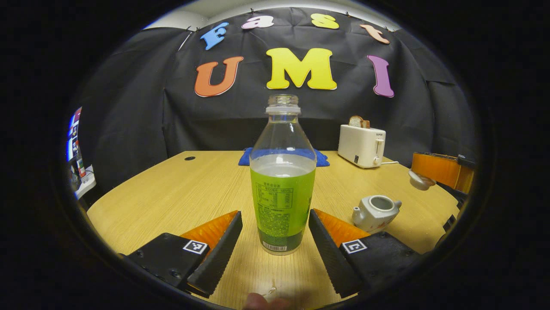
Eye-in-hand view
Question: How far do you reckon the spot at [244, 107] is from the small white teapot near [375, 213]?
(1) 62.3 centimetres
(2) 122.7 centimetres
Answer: 1

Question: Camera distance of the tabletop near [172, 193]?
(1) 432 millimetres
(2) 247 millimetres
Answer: 2

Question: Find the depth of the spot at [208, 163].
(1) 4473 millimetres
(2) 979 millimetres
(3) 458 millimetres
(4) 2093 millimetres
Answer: 3

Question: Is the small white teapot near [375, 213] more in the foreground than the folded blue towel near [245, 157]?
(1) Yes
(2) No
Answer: 1

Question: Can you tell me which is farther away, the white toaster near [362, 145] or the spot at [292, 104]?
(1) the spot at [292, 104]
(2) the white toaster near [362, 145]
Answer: 2

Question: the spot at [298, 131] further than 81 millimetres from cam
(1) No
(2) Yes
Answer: 2

